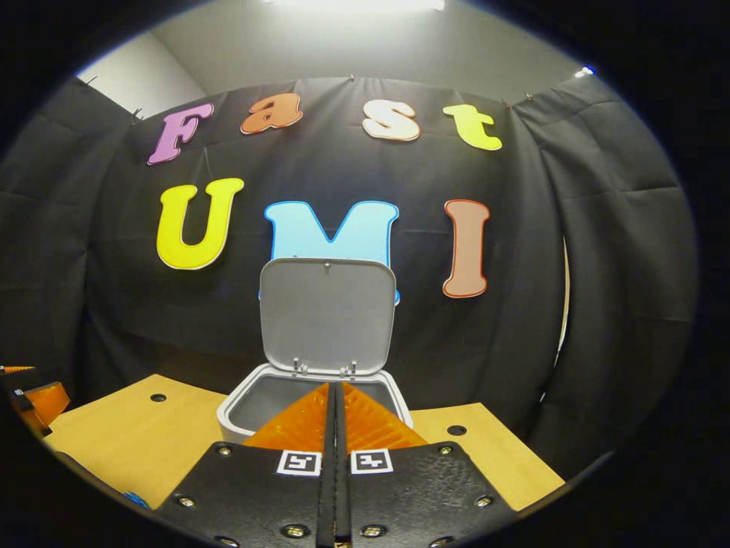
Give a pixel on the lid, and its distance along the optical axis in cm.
(328, 314), 33.7 centimetres
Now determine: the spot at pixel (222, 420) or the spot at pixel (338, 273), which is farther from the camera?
spot at pixel (338, 273)
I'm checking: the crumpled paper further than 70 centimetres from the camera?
Not in this picture
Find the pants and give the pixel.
No pants in view
